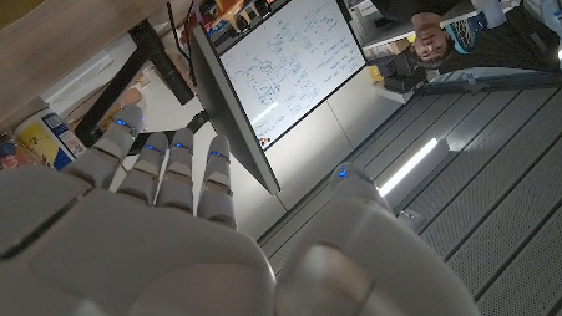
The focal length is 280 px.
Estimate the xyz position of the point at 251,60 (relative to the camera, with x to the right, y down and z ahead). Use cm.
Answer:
(-22.7, -66.6, 198.4)

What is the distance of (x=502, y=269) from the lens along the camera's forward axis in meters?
1.535

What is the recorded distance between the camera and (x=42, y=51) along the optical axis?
279 millimetres

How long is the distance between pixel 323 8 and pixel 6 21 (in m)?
2.288

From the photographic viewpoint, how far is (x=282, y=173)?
96.80 inches

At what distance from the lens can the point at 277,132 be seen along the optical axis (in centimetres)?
219.2

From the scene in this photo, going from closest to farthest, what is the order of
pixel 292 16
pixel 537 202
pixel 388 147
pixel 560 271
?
1. pixel 560 271
2. pixel 537 202
3. pixel 292 16
4. pixel 388 147

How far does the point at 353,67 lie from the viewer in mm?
2406

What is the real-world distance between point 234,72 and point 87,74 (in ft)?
5.091

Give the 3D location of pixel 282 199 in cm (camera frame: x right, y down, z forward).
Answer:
(-0.9, 33.9, 252.1)

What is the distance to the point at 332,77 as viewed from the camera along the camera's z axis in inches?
91.85

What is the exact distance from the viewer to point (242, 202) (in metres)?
2.348

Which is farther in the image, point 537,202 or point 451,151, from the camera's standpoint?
point 451,151

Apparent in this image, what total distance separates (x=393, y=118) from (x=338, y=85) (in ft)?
2.455

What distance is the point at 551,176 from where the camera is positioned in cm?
176.5

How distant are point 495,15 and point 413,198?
3.541 ft

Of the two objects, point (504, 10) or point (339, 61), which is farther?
point (339, 61)

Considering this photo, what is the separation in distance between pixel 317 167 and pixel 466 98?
1281mm

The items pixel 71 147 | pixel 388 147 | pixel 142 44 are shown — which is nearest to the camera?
pixel 142 44

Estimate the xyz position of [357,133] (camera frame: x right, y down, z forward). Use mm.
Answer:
(680, -218, 2739)

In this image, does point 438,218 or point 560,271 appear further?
point 438,218

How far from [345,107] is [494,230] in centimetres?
132.3

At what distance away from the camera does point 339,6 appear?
2233 millimetres
